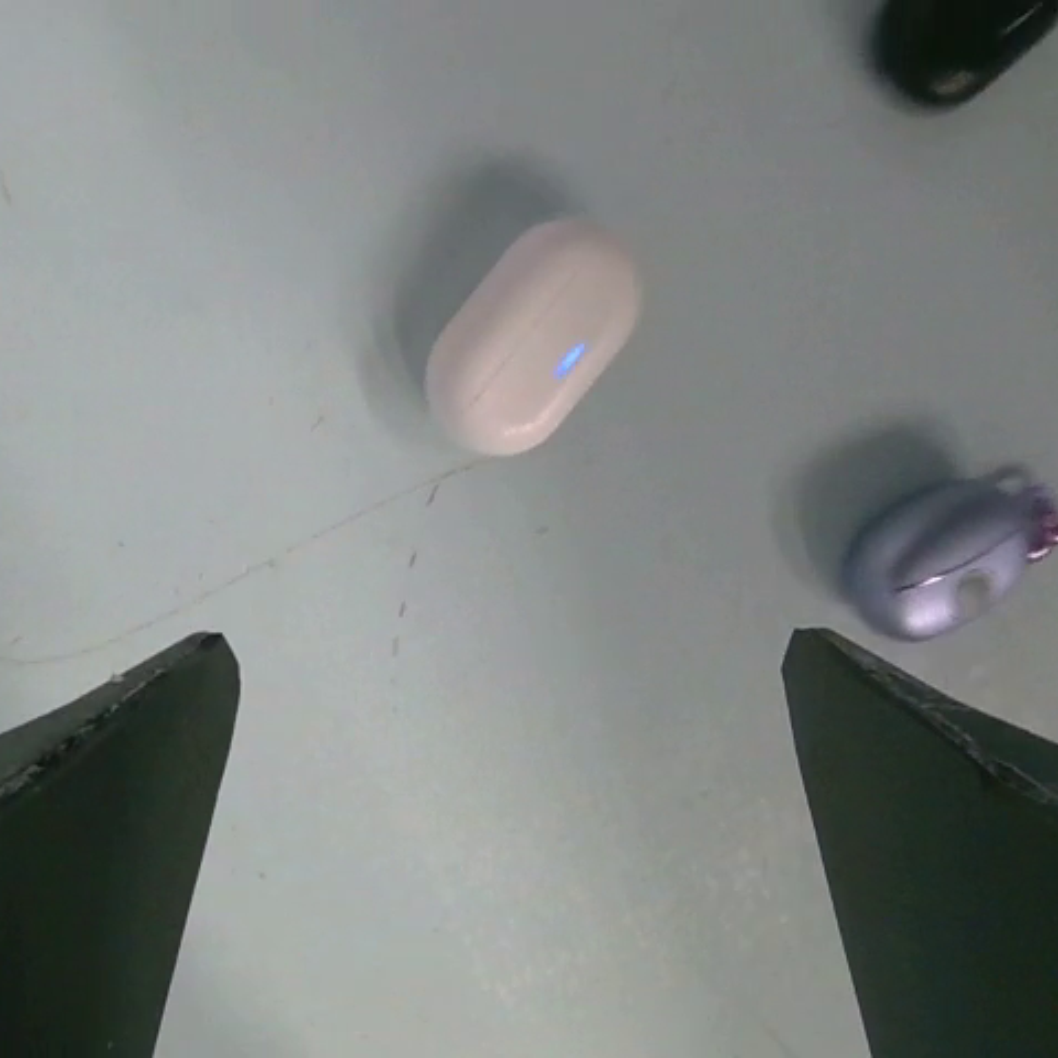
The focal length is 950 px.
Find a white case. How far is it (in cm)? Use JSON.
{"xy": [532, 336], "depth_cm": 23.9}
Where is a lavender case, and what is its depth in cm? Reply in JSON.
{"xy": [937, 558], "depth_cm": 29.9}
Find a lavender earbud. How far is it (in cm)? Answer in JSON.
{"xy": [1043, 532], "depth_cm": 33.3}
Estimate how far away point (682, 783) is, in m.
0.32
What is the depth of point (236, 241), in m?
0.23
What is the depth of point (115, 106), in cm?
22.0
